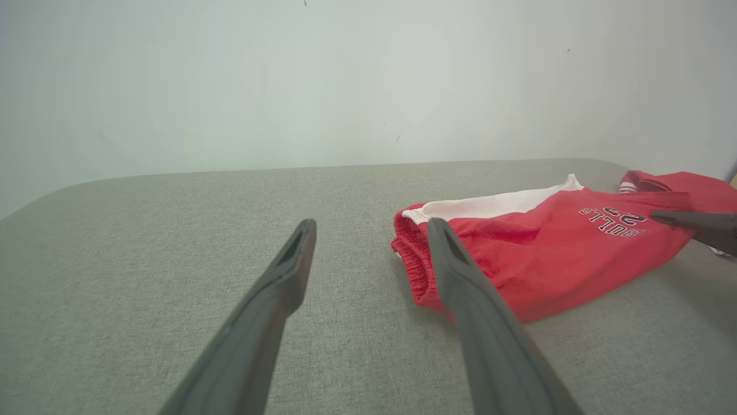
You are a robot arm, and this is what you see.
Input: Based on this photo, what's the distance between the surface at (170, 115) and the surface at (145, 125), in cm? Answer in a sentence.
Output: Going straight from the surface at (170, 115) to the surface at (145, 125) covers 5.4 centimetres.
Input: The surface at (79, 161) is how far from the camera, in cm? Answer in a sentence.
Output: The surface at (79, 161) lies at roughly 54.4 centimetres from the camera.
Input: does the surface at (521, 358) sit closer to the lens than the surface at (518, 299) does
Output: yes
